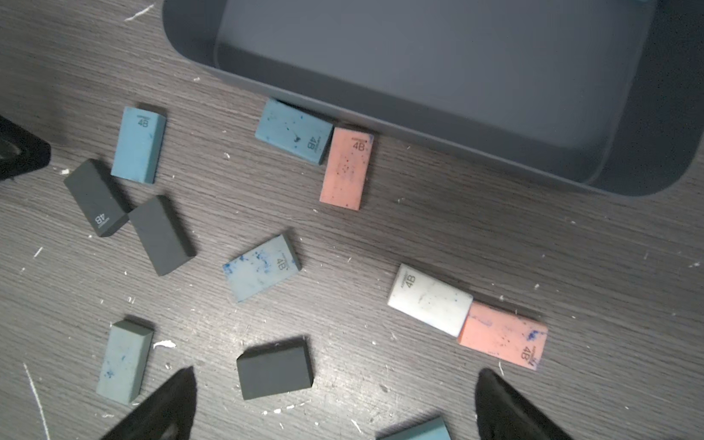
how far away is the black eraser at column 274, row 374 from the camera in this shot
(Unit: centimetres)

Approximately 17.7 cm.

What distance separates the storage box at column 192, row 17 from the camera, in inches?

Depth: 6.5 in.

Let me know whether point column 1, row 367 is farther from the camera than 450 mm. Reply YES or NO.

NO.

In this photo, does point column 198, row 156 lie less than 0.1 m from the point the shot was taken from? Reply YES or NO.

NO.

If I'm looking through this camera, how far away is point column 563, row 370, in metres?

It's 0.174 m away.

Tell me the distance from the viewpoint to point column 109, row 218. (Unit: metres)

Somewhere near 0.187 m.

